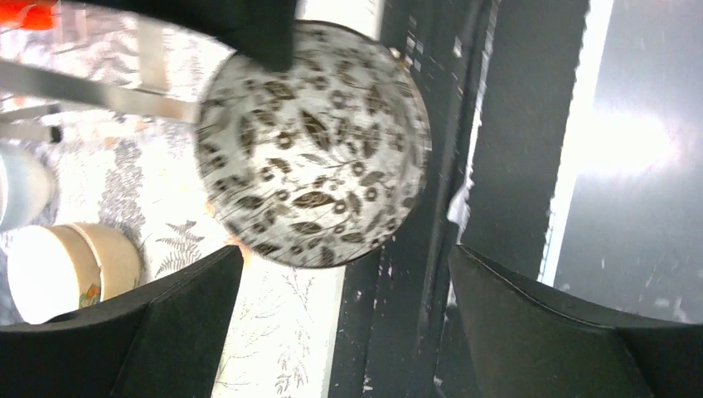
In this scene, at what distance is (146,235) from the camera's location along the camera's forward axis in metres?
0.415

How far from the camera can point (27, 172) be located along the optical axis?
1.415ft

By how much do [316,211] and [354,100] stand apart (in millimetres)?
67

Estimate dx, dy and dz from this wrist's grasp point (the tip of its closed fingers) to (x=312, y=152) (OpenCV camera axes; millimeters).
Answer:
(-22, -49, 67)

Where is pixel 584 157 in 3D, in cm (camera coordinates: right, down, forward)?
(15.3, -3.0, 23.5)

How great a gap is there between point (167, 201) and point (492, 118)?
34.3 cm

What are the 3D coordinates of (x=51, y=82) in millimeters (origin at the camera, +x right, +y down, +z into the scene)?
(-209, -84, 245)

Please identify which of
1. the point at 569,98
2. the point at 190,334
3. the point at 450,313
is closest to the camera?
the point at 190,334

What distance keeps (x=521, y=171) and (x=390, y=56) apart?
0.139m

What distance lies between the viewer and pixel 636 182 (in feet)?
0.737

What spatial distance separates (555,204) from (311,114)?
17.5 centimetres

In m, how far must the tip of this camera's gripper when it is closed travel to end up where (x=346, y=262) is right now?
0.028

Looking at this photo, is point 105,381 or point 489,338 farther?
point 489,338

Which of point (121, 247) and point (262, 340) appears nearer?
point (262, 340)

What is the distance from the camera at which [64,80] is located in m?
0.251

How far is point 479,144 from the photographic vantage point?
0.849 feet

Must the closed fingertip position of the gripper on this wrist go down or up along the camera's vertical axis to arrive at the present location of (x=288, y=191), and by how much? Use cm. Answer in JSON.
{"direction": "up", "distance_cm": 2.6}

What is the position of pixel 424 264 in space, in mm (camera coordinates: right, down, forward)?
(57, 49, 285)

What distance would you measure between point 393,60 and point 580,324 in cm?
13.6

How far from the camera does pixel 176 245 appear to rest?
0.396 m

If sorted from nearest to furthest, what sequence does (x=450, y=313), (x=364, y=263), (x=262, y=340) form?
(x=450, y=313) → (x=364, y=263) → (x=262, y=340)

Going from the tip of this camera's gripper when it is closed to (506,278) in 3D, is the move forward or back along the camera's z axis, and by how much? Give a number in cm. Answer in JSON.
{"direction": "back", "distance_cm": 4.7}

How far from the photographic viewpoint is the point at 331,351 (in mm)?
330

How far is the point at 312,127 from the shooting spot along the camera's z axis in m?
0.213

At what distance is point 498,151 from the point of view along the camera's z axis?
25.4 centimetres

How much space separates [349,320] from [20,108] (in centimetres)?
54.4

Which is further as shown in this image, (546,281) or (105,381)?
(546,281)
